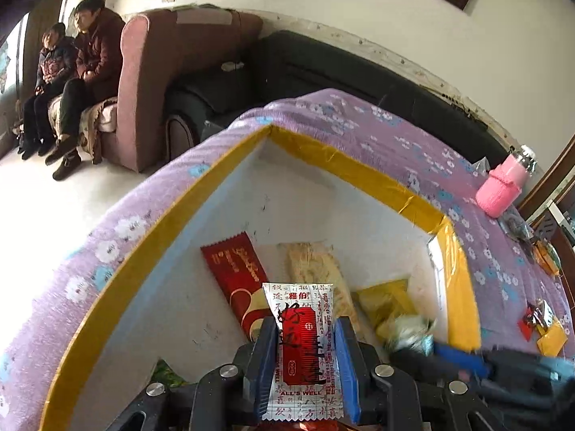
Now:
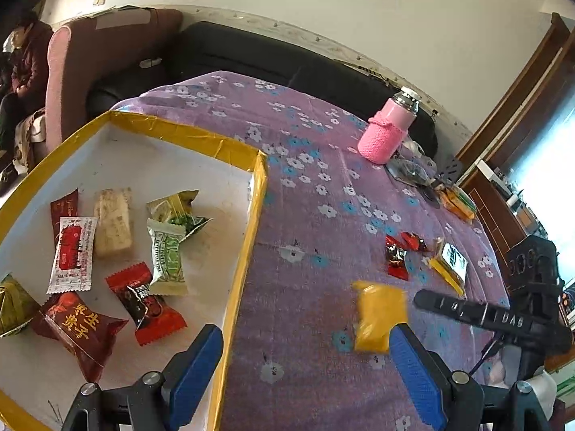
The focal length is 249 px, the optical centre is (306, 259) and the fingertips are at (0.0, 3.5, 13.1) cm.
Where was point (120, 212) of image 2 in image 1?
[334, 281]
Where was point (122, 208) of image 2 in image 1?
[335, 275]
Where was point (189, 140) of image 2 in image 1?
[374, 187]
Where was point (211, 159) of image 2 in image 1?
[394, 213]
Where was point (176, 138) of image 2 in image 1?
[358, 180]
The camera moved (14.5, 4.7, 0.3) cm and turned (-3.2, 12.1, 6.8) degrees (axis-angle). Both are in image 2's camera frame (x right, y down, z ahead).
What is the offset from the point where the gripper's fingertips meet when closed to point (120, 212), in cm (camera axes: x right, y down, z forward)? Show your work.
In image 1: (334, 281)
Lens distortion: too large to triangulate
Estimated depth ≈ 16.9 cm
Right of the camera ≈ -16.2 cm
Down from the camera ≈ -4.2 cm
Offset = (right, down, depth) - fingertips = (-16.2, -4.2, 16.9) - (0.0, 3.5, 13.1) = (-16.2, -7.7, 3.8) cm
Between the fingers? no
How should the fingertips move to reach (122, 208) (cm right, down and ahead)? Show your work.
In image 1: (335, 275)
Lens distortion: too large to triangulate
Estimated depth ≈ 17.1 cm
Right of the camera ≈ -16.2 cm
Down from the camera ≈ -4.6 cm
Offset = (right, down, depth) - fingertips = (-16.2, -4.6, 17.1) - (0.0, 3.5, 13.1) = (-16.2, -8.1, 4.0) cm
Between the fingers? no
